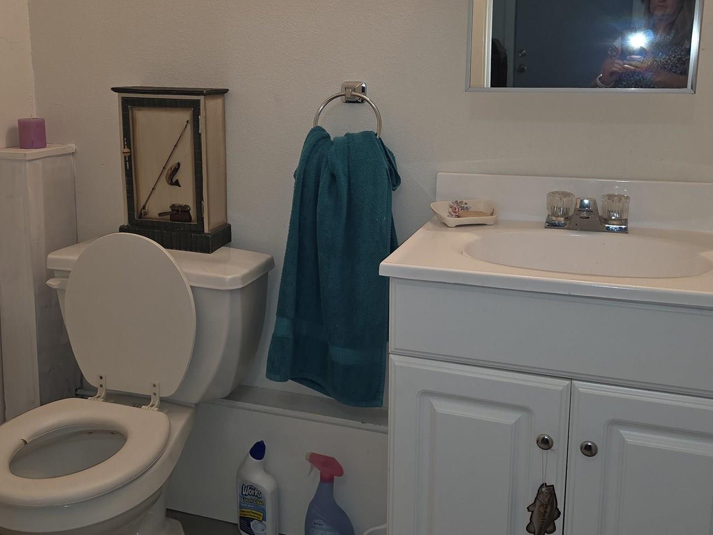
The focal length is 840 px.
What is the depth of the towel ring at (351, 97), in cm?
185.8
